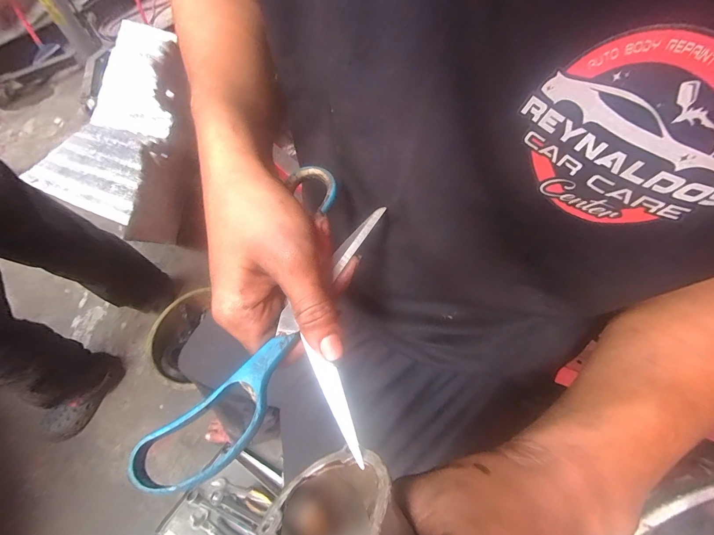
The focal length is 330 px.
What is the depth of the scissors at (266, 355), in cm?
19.9
